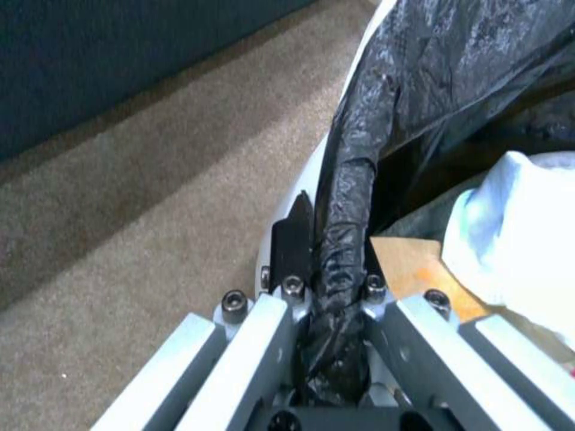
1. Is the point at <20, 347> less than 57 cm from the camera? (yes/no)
Yes.
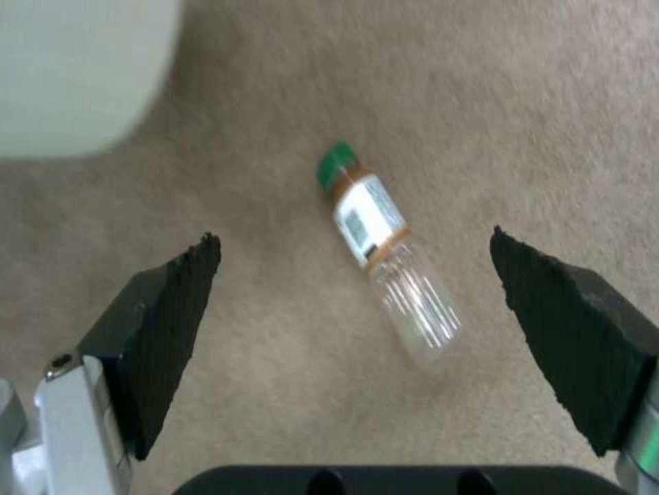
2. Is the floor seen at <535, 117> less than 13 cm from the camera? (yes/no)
No.
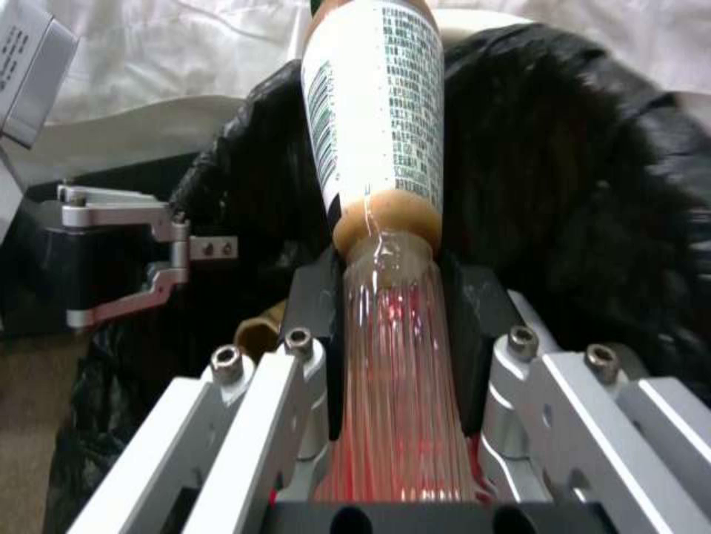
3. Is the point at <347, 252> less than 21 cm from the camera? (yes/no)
Yes.
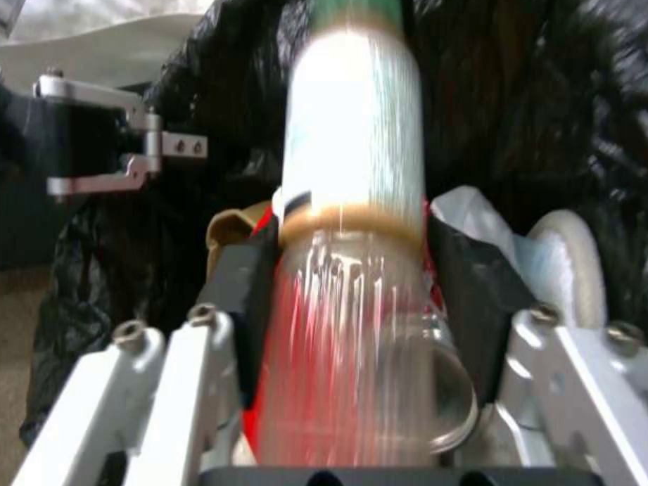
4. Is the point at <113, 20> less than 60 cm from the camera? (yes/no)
Yes.
